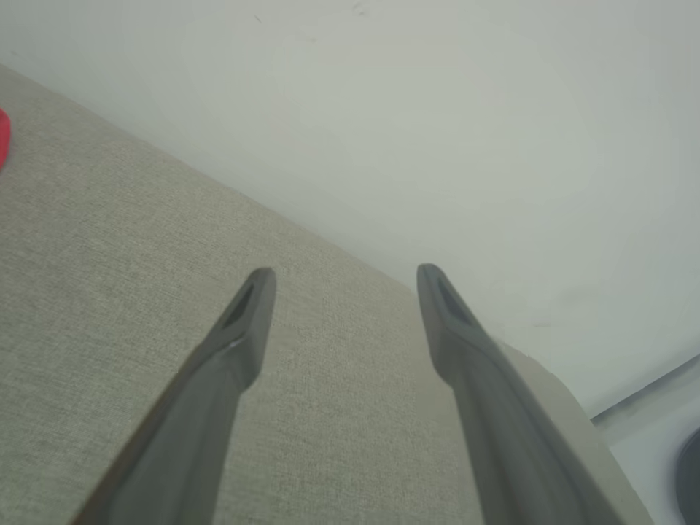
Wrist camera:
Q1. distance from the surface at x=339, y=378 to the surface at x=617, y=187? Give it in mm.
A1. Close to 677 millimetres.

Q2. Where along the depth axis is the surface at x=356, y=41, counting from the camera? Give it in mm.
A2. I'd say 493 millimetres.

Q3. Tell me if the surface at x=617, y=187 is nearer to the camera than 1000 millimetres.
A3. yes

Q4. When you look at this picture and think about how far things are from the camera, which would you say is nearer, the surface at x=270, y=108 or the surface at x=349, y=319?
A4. The surface at x=349, y=319 is closer to the camera.

